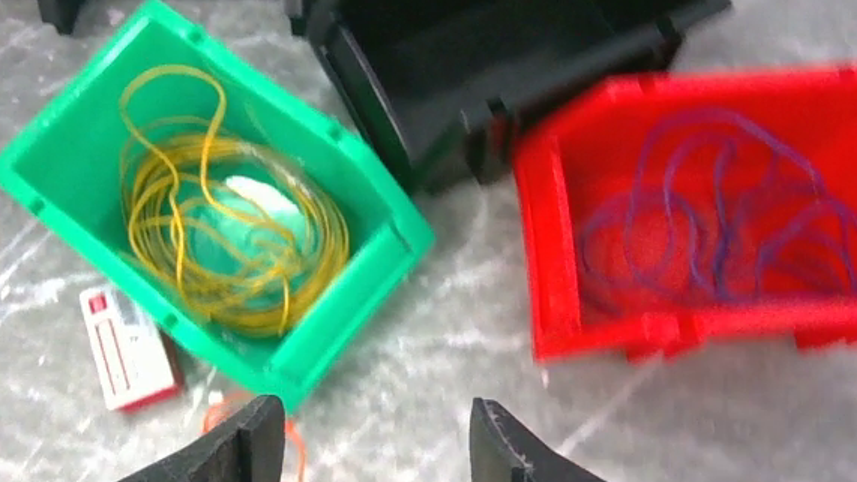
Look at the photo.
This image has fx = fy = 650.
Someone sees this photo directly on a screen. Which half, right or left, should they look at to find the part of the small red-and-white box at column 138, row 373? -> Left.
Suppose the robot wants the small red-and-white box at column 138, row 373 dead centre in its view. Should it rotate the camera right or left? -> Left.
